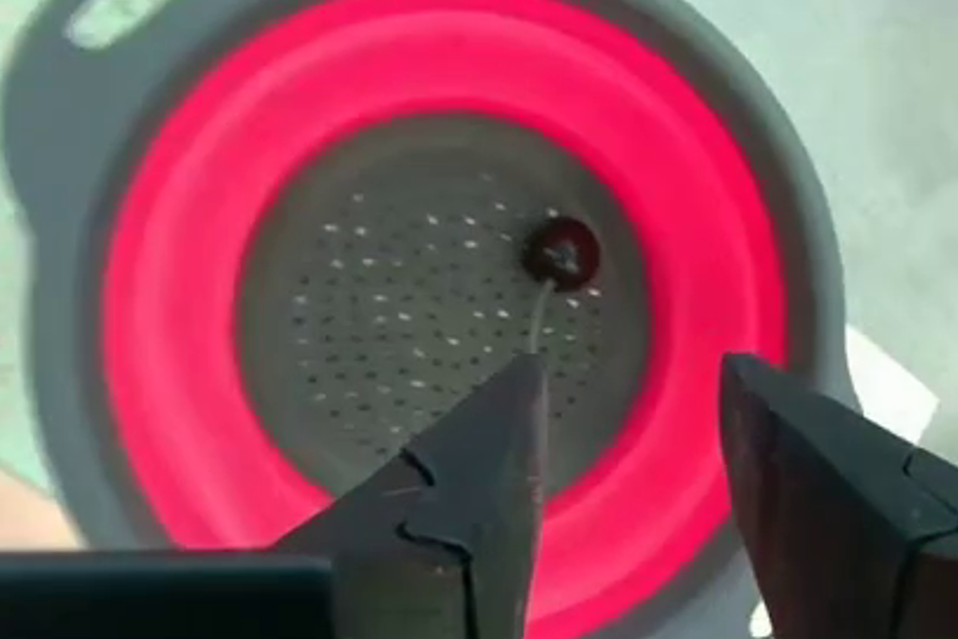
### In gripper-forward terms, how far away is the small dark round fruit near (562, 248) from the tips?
Approximately 157 mm.

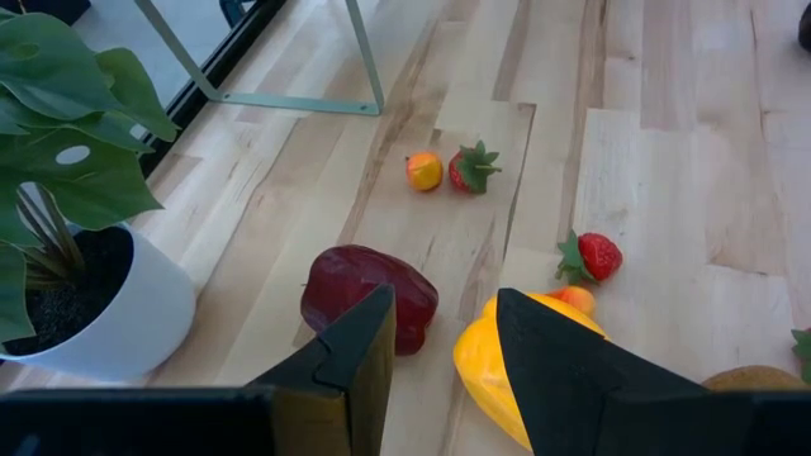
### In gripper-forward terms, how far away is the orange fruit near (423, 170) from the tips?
Approximately 226 mm.

